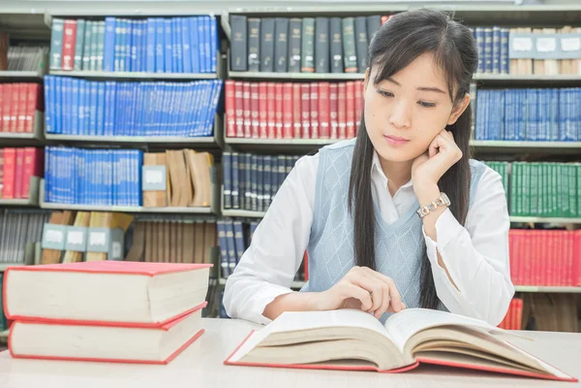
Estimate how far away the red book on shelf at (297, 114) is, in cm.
271.9
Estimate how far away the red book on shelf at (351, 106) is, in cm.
269.1
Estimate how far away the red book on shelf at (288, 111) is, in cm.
272.1
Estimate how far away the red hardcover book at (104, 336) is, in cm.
61.9
